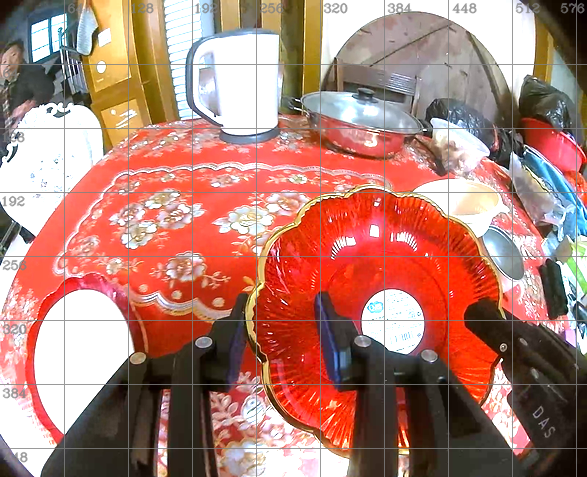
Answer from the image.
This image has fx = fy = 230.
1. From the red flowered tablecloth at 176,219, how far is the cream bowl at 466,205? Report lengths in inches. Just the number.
17.6
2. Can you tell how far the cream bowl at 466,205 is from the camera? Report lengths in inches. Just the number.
10.7
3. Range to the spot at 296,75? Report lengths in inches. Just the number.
32.6
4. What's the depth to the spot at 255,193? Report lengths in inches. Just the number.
13.0
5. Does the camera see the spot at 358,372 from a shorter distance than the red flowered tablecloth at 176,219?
yes
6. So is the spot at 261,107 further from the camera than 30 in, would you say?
no
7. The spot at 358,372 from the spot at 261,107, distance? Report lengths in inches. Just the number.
18.2
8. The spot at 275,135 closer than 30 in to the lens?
yes
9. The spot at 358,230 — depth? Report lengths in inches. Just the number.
5.8
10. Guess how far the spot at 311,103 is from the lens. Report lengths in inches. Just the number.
17.0
